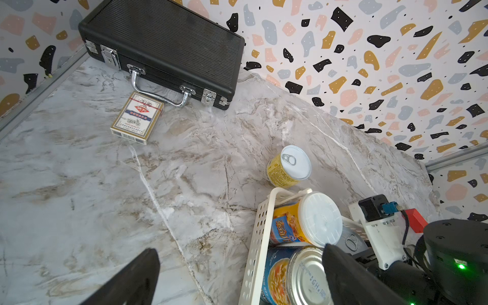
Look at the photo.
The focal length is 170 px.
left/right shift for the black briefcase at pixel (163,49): Left by 16 centimeters
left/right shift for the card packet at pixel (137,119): Left by 19 centimeters
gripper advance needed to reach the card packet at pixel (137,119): 25 centimeters
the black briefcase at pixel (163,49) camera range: 35 centimeters
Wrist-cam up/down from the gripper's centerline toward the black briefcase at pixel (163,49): Up
